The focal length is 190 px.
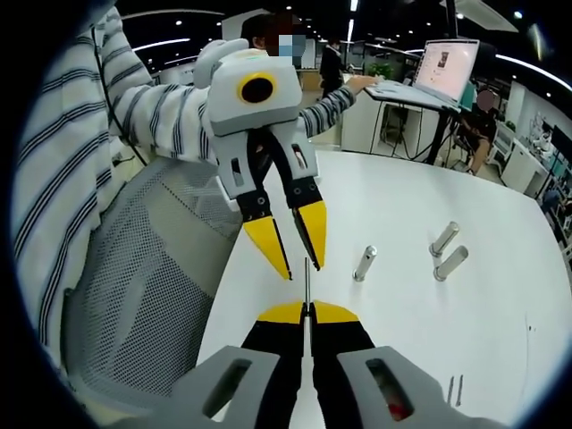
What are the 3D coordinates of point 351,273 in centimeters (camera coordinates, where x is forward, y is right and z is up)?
(23.9, 7.2, -7.3)

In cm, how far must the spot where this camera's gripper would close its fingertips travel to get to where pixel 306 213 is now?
6.6

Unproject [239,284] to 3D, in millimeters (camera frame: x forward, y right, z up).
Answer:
(235, -79, -88)

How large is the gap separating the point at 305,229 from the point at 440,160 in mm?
2354

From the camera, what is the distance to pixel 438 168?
16.22 inches

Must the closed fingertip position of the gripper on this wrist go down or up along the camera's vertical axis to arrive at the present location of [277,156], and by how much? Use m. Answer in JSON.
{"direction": "up", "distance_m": 0.115}

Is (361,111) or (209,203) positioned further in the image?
(361,111)

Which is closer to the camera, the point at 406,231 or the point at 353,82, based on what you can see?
the point at 406,231

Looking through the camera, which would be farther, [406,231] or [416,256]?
[406,231]

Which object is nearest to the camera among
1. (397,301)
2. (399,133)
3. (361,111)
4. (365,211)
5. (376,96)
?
(397,301)

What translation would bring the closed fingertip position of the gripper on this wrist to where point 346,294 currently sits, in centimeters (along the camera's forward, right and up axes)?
(9.5, 5.7, -3.3)

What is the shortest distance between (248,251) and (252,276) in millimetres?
43

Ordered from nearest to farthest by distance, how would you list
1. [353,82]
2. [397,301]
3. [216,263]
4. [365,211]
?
1. [397,301]
2. [216,263]
3. [365,211]
4. [353,82]

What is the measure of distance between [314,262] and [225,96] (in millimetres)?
135

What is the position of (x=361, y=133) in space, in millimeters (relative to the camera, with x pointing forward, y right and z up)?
(1816, 684, 917)

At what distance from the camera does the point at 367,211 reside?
314mm

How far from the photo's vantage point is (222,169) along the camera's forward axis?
0.450 ft

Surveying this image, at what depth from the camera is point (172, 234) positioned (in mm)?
229

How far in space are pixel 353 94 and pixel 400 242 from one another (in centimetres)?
43.0

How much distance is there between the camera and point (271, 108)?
0.129 m

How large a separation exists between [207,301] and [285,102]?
27.7 cm

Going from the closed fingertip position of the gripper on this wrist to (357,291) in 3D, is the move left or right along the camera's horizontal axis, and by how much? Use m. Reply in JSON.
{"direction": "right", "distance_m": 0.073}

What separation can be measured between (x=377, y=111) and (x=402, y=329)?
1.927m

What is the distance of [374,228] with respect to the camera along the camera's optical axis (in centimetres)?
28.9

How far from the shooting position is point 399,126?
6.236 ft

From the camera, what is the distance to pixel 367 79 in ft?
1.380

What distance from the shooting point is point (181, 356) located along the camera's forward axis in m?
0.168
